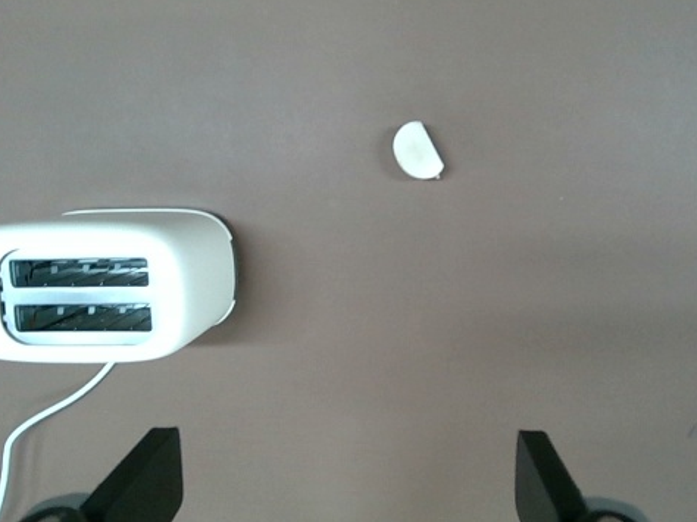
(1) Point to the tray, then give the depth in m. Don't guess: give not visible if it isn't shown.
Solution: not visible
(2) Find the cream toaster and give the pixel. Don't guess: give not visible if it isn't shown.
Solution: [93, 288]
